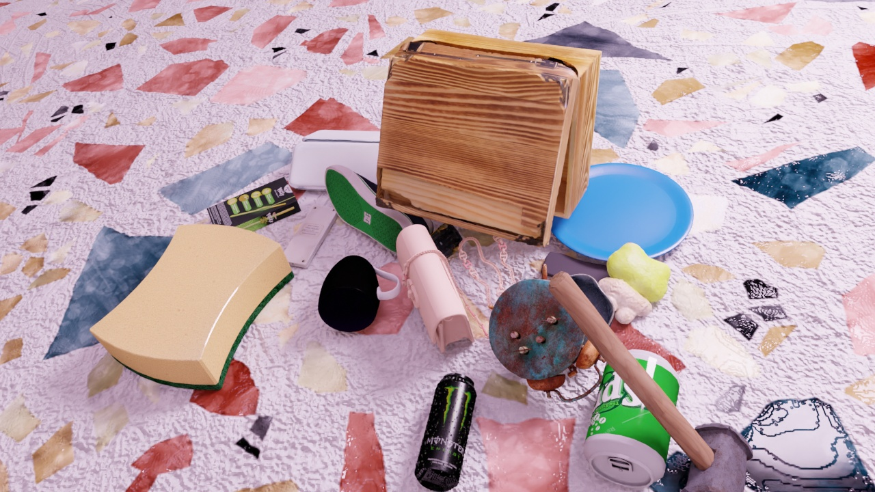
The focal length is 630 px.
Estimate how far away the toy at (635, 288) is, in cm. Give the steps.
Endpoints: (663, 262), (615, 319)
Actual size: about 10.3 cm
Apparent size = sqrt((663 - 615)^2 + (319 - 262)^2) = 75 px
Distance = focal length * actual size / apparent size = 630 * 10.3 / 75 = 86.5 cm
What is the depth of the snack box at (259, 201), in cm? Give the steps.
Endpoints: (212, 223), (292, 191)
Actual size: about 15.4 cm
Apparent size = sqrt((292 - 212)^2 + (223 - 191)^2) = 86 px
Distance = focal length * actual size / apparent size = 630 * 15.4 / 86 = 112.8 cm
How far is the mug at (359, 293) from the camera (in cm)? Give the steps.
Endpoints: (367, 260), (330, 327)
Actual size: about 11.2 cm
Apparent size = sqrt((367 - 330)^2 + (327 - 260)^2) = 77 px
Distance = focal length * actual size / apparent size = 630 * 11.2 / 77 = 91.6 cm
